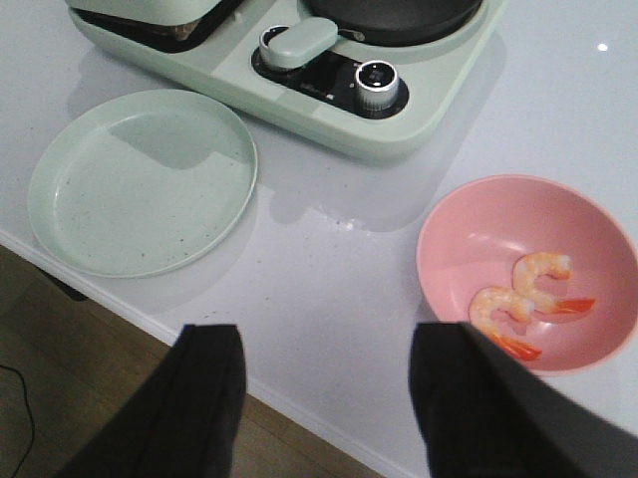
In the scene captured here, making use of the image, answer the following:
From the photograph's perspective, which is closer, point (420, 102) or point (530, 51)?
point (420, 102)

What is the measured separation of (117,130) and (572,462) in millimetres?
453

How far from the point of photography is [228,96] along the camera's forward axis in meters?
0.410

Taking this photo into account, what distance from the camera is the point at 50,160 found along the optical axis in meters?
0.418

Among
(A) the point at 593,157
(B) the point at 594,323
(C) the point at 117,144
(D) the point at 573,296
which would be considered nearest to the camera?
(B) the point at 594,323

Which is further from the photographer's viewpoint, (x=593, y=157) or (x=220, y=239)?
(x=593, y=157)

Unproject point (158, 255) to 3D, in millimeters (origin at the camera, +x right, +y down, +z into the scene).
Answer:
(-122, 22, 380)

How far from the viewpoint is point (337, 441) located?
1.042 feet

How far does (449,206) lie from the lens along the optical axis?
332 mm

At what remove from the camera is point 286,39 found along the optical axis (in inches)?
13.89

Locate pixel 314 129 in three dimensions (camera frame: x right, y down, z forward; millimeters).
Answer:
(-1, -76, 381)

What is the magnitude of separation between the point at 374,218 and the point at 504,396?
312mm

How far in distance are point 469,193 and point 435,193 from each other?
0.220 feet

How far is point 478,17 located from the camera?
41.5cm

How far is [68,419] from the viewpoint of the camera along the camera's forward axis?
1078 mm

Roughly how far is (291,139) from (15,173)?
24.5 centimetres

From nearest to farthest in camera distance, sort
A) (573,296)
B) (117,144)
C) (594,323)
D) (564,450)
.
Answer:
(564,450) → (594,323) → (573,296) → (117,144)

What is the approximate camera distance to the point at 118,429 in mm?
78

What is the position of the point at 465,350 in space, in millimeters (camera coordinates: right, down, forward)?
(30, 25, 99)

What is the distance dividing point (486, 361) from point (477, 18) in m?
0.393

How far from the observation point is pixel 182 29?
1.360 ft

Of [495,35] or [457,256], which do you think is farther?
[495,35]

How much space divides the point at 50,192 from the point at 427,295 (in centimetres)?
31.9
